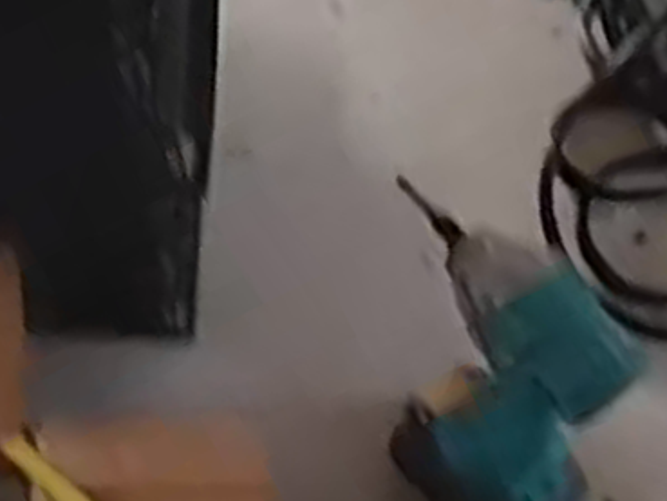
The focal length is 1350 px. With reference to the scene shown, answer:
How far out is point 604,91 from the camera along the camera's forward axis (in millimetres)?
1183

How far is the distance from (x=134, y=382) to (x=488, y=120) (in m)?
0.39

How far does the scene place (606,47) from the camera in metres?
1.20

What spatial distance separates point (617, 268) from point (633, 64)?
179mm

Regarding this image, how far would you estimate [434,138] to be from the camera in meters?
1.17

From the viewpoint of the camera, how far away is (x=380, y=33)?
123.5 cm

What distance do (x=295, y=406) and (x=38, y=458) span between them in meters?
0.24

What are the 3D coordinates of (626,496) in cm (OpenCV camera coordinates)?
(20.7, 17.8, 101.1)

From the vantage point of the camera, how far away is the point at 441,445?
3.095 ft

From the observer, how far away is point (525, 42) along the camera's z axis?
48.46 inches

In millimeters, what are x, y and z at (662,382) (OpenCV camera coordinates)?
(241, 100, 1060)

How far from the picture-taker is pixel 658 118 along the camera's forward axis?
46.72 inches

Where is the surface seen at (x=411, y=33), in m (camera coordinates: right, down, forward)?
(0.065, -0.189, 1.237)

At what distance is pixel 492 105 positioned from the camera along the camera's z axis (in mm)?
1186

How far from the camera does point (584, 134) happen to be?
119.2 cm

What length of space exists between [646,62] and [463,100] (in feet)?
0.48
